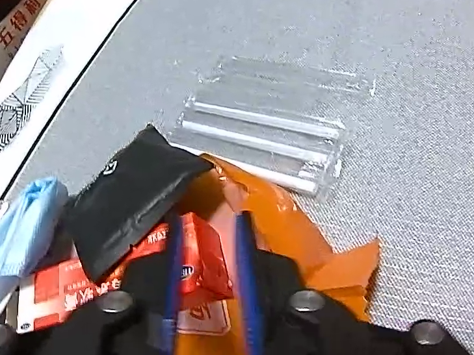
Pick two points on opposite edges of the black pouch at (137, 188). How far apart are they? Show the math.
Real span ≈ 6.8 cm
Edge pixels: (76, 251), (176, 148)
Span in the image = √((176 - 76)² + (251 - 148)²) = 144 px
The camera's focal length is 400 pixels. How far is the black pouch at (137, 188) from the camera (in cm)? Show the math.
Depth = focal length × real span / span in the image = 400 × 6.8 / 144 = 18.9 cm
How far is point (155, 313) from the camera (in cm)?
7.6
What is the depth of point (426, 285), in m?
0.128
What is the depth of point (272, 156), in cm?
19.4
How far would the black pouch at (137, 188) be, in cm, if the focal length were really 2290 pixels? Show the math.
Depth = focal length × real span / span in the image = 2290 × 6.8 / 144 = 108.1 cm
